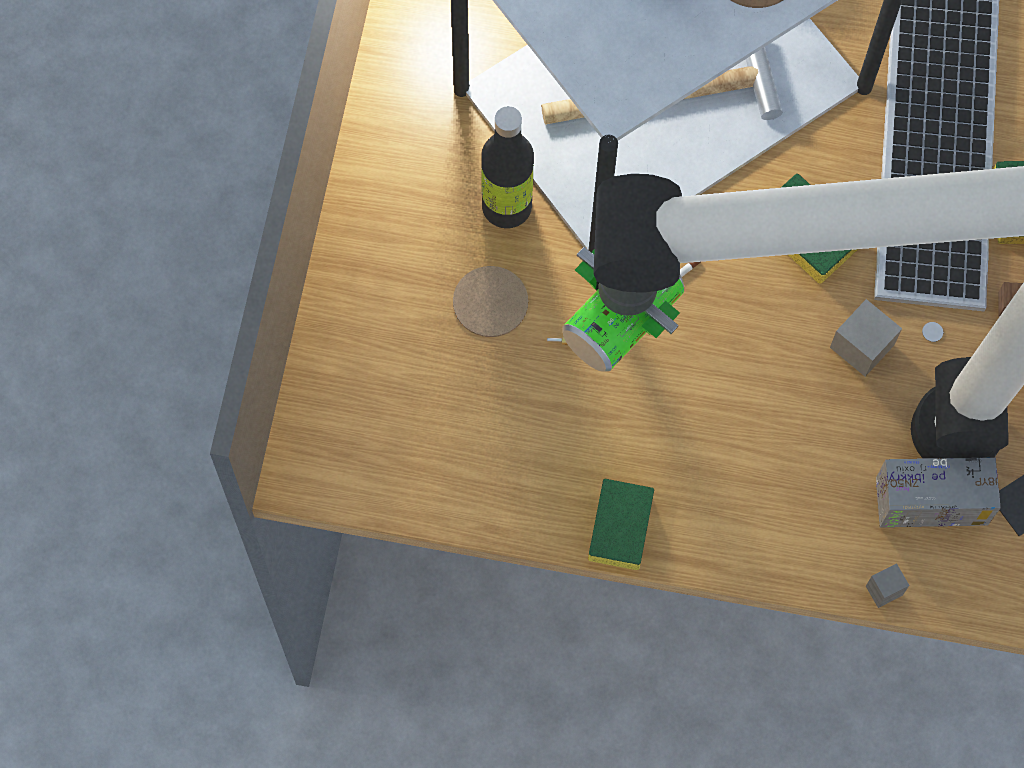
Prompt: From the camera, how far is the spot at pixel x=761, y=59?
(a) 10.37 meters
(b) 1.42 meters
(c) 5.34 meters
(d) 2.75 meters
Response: d

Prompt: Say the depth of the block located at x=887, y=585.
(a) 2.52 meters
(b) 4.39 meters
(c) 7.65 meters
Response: a

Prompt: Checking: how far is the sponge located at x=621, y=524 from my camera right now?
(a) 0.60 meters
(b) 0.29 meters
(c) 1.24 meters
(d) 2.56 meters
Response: d

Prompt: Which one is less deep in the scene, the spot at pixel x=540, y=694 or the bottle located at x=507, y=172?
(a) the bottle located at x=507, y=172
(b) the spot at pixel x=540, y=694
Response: a

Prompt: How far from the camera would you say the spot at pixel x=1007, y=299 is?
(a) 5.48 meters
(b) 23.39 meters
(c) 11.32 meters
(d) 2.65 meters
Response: d

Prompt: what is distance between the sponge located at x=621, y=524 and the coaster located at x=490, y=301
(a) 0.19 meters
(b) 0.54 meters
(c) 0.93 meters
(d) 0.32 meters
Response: d

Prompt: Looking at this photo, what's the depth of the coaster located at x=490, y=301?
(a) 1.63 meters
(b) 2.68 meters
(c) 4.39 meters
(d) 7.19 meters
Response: b

